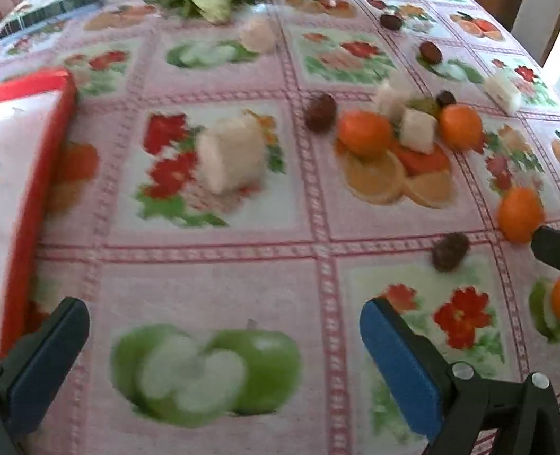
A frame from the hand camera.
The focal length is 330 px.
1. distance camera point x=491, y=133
about 23.5 centimetres
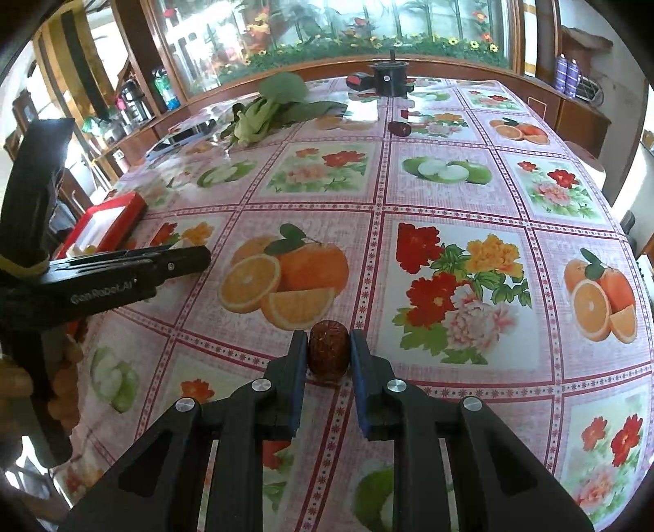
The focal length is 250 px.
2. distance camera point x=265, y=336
about 14.1 centimetres
